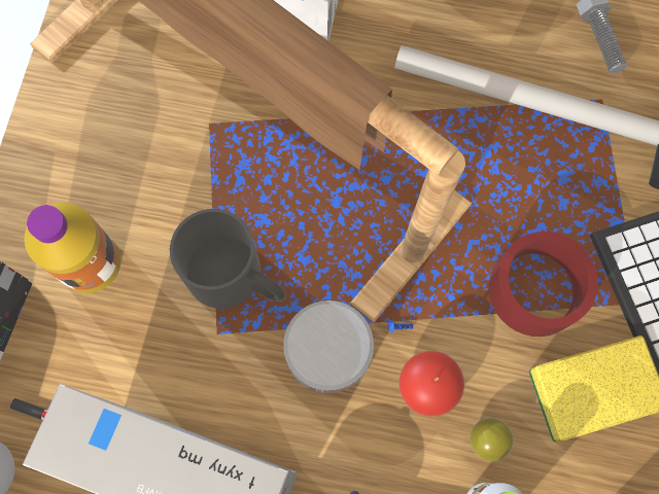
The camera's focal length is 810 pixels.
Relative to the camera, the bottle located at (71, 247) sits at a depth of 704 mm.
From the viewpoint of this photo, the battery located at (28, 409) is 762 mm away.
Seen from the camera, the can located at (328, 346) lies at a depth of 755 mm.
The camera sees the surface at (443, 70) at a depth of 847 mm.
